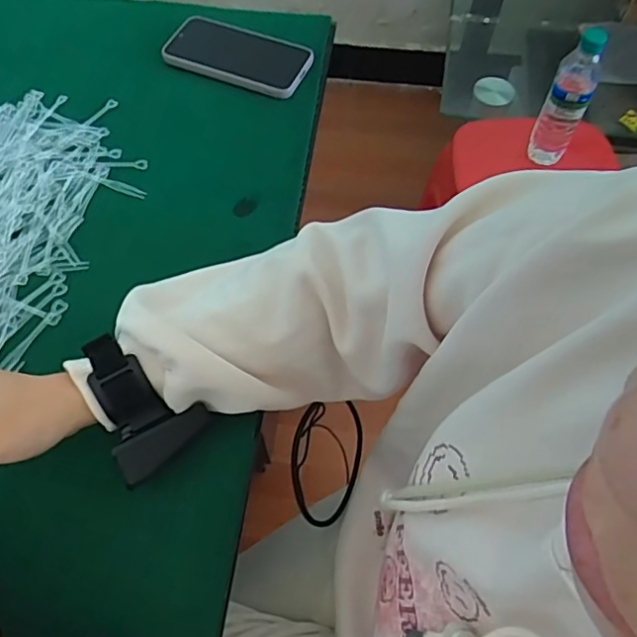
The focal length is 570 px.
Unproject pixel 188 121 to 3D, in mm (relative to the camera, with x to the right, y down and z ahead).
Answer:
(-135, -205, 592)

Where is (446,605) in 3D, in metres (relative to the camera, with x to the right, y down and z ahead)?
(0.071, 0.159, 0.315)

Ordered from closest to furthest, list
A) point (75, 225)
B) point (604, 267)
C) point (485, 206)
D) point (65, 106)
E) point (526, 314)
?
point (604, 267), point (526, 314), point (485, 206), point (75, 225), point (65, 106)

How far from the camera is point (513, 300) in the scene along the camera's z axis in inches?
11.61

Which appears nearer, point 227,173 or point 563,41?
point 227,173

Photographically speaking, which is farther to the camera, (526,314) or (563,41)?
(563,41)

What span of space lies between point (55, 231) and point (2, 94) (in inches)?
7.86

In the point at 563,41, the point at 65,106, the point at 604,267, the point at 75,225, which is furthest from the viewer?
the point at 563,41

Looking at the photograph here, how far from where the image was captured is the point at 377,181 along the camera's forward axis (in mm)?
1527

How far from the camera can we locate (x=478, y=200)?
36.5 cm

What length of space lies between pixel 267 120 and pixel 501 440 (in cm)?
44.0

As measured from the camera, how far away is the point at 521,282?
28.8 cm

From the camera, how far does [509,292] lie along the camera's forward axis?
0.295 meters

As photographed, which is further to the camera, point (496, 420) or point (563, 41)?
point (563, 41)

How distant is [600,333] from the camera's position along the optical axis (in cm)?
25.7

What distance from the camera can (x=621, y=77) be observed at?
1.058 metres

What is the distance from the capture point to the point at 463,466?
1.056 feet

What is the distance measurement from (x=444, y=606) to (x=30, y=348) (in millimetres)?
366

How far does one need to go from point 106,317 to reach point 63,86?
11.30 inches

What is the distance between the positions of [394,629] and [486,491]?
131 millimetres

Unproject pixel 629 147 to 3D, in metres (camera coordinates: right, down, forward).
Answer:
(0.559, -0.306, 1.022)

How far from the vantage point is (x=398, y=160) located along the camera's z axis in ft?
5.034

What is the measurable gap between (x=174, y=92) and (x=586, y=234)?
493 mm
